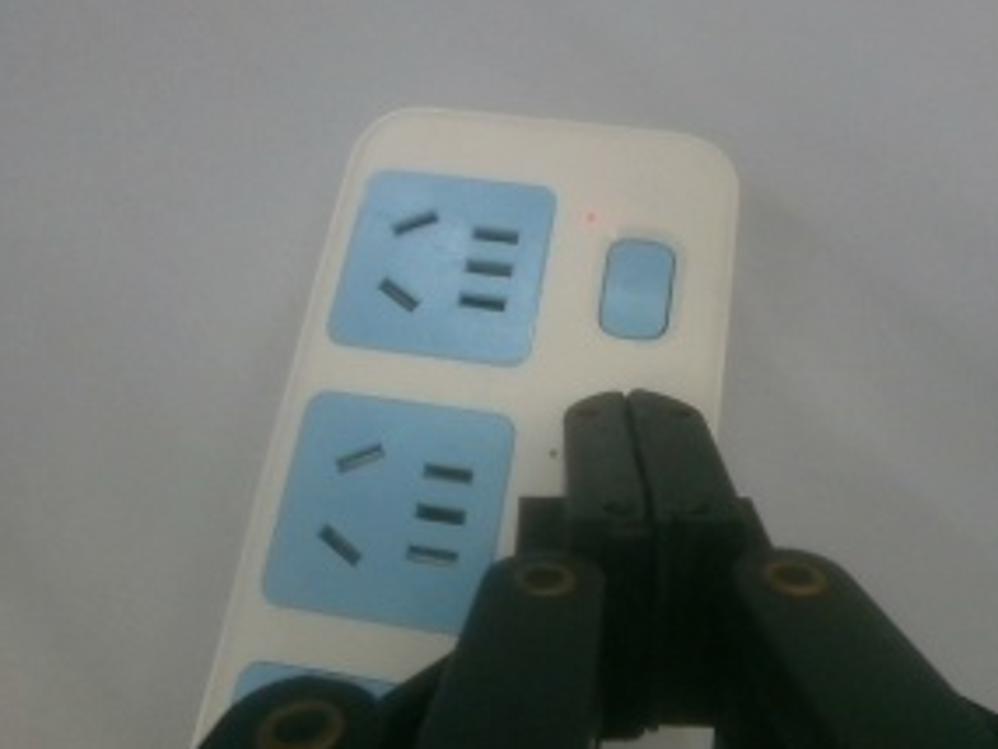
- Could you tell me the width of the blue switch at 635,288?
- 12 mm, roughly.
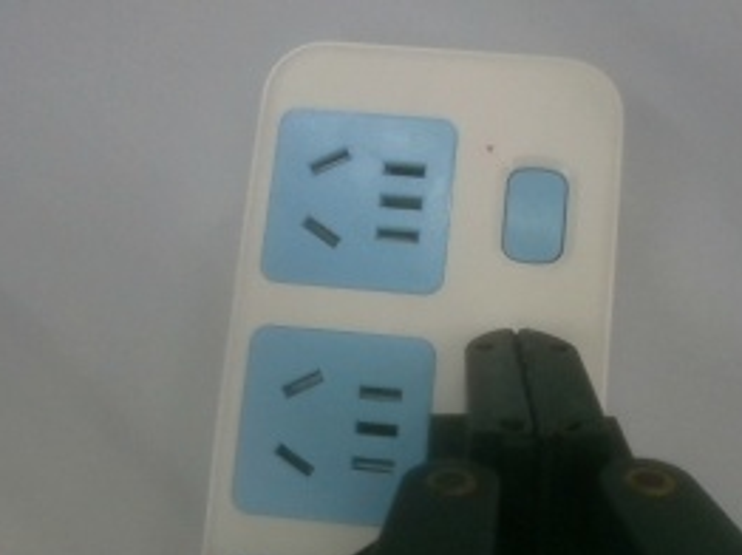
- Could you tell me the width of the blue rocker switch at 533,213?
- 11 mm, roughly.
